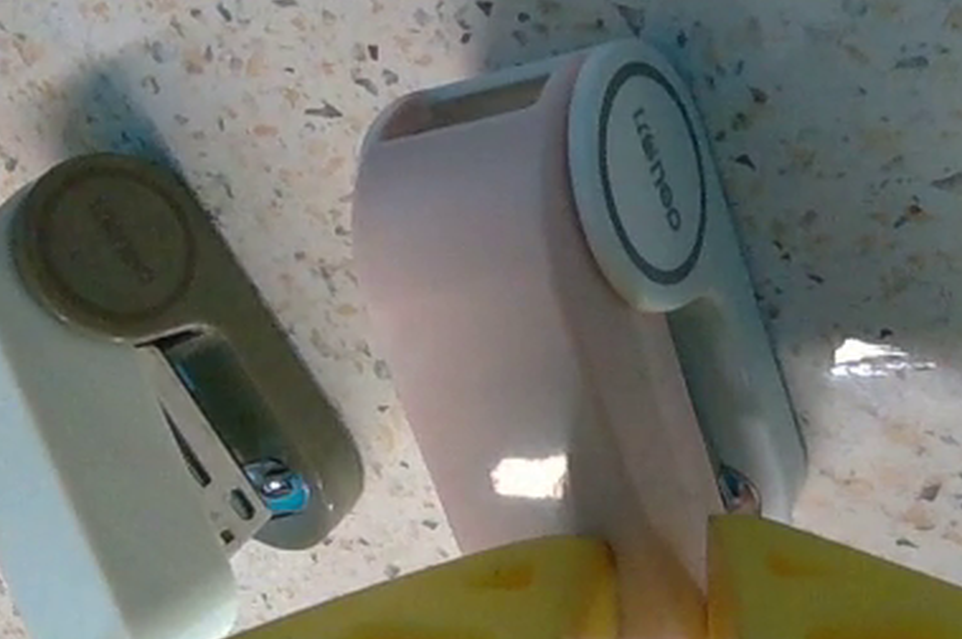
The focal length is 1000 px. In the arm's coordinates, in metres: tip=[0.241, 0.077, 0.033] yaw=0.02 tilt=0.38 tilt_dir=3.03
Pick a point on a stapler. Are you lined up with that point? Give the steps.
Stapler: at (133, 419)
Where the gripper would land: (645, 564)
Error right in the picture ~ -0.074 m
Error up in the picture ~ -0.009 m (measured in the arm's xy plane; from this camera angle, the point appears above the landing spot)
Picture right, in the arm's axes = (cos(yaw), sin(yaw)) = (cos(0.02), sin(0.02)) = (1.000, 0.020)
Picture up, in the arm's axes = (-sin(yaw), cos(yaw)) = (-0.020, 1.000)
Move = error right * picture right + error up * picture up = -0.074 * (1.000, 0.020) + (-0.009) * (-0.020, 1.000) = (-0.074, -0.010) m
Target = tip + move = (0.241, 0.077) + (-0.074, -0.010) = (0.167, 0.067) m
Length of the move = sqrt((-0.074)**2 + (-0.010)**2) = 0.075 m
Lined up (within 0.02 m)? 0.075 >= 0.02, so no
